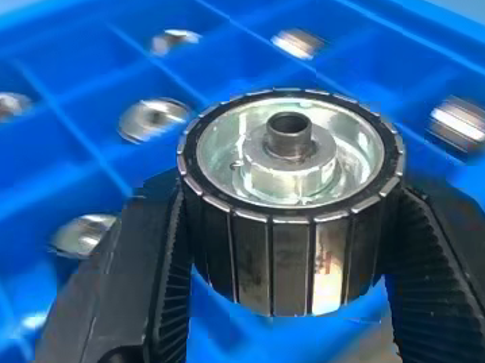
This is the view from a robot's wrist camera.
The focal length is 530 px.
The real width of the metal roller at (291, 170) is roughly 3.1 centimetres.
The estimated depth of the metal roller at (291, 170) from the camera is 7.9 centimetres.
